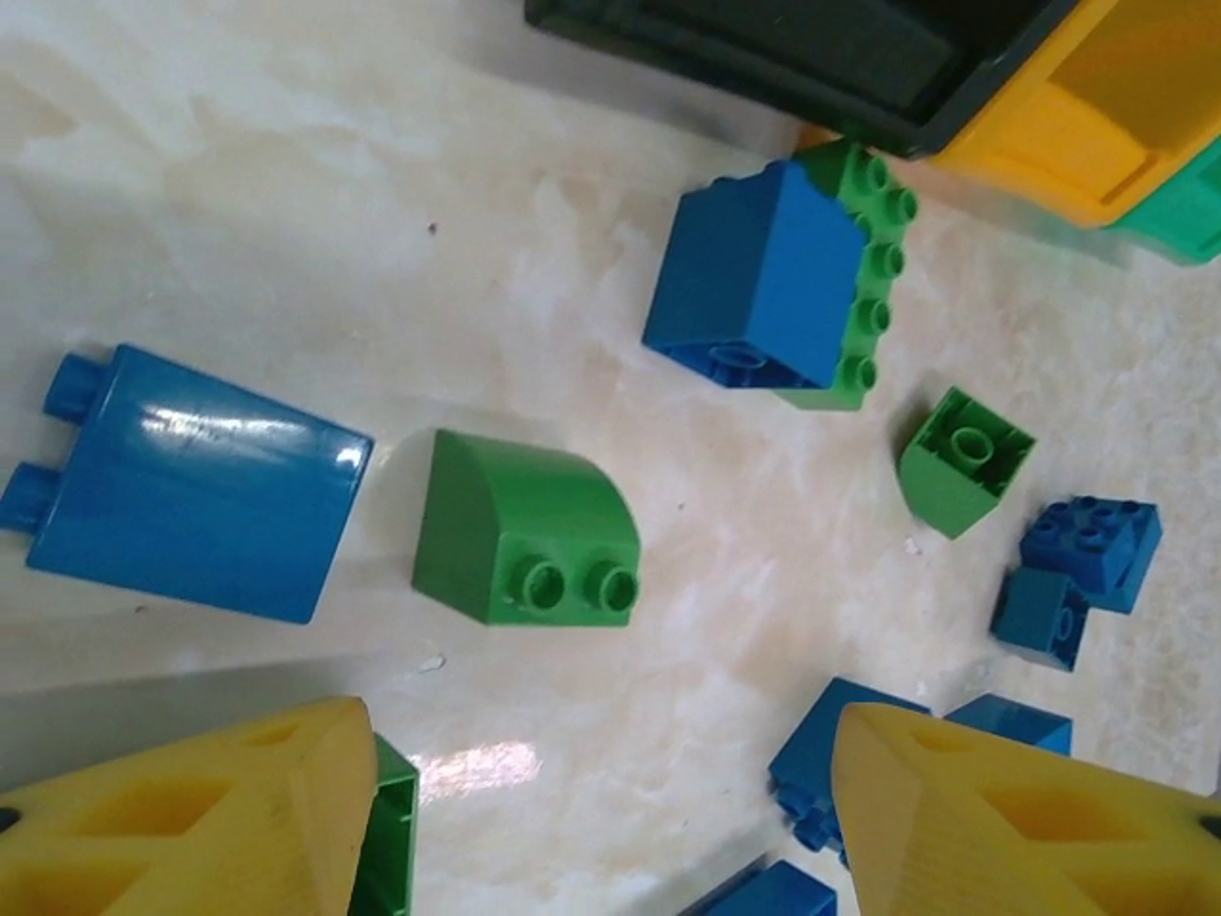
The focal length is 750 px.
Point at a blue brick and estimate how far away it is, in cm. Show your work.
Location: (193, 485)
Edges: (143, 592), (220, 381)
Size in the image = √((220 - 143)² + (592 - 381)²) = 225 px
Physical size ≈ 3.1 cm
Distance from the camera = focal length · physical size / size in the image = 750 · 3.1 / 225 = 10.3 cm
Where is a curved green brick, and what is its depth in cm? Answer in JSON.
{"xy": [527, 531], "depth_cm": 12.5}
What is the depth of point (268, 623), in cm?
12.8
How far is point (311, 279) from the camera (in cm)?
12.8
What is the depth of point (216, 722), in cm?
12.4
